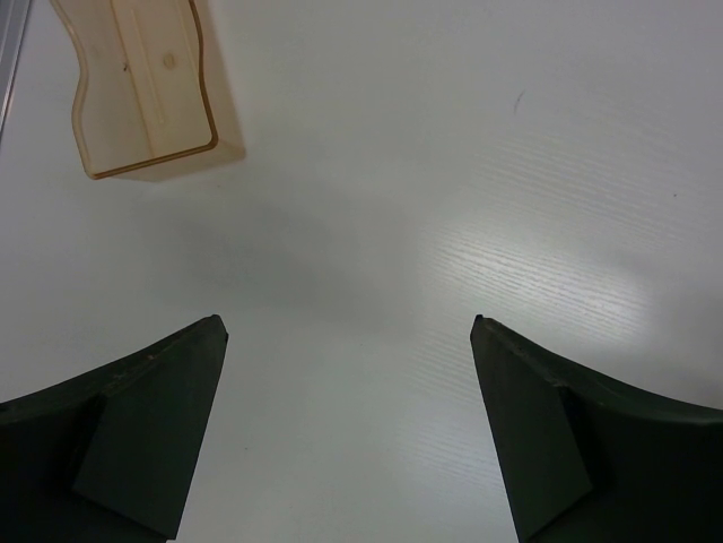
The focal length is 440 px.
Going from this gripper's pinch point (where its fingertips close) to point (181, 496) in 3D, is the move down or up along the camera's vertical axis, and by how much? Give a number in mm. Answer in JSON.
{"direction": "down", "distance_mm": 40}

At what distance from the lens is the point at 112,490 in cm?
8.4

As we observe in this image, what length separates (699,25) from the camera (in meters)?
0.283

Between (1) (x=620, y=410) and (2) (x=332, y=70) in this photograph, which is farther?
(2) (x=332, y=70)

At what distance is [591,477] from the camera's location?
0.072m

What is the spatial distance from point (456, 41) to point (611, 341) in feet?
0.756

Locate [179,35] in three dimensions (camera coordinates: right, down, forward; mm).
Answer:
(-128, -161, 299)

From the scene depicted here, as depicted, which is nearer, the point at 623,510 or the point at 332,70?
the point at 623,510

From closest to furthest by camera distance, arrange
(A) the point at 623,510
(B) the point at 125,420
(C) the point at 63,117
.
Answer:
(A) the point at 623,510 < (B) the point at 125,420 < (C) the point at 63,117

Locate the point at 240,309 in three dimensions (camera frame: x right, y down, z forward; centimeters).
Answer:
(-9.1, 2.7, 31.9)

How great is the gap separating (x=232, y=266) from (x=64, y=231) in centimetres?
12.7

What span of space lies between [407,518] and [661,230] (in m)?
0.274

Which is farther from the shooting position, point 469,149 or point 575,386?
point 469,149

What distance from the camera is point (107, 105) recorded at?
27.8 centimetres

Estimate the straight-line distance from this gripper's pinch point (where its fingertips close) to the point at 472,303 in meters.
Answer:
0.180

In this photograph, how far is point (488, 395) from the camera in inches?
5.13

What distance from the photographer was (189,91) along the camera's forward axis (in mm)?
303

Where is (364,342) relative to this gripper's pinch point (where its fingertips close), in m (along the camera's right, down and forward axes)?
(0.006, 0.031, 0.167)

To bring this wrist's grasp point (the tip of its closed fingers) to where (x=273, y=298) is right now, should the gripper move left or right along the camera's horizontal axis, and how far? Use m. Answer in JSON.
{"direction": "left", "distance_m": 0.059}

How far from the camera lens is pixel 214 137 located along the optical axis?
24.2 centimetres

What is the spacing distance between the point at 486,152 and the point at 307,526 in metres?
0.303

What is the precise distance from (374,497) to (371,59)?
0.312 metres

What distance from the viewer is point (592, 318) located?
30.6cm

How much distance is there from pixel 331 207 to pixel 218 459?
0.679 ft

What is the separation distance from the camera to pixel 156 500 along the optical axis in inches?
3.97

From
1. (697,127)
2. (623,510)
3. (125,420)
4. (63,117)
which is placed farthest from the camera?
(63,117)

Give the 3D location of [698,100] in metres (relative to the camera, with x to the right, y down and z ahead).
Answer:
(0.219, -0.113, 0.288)
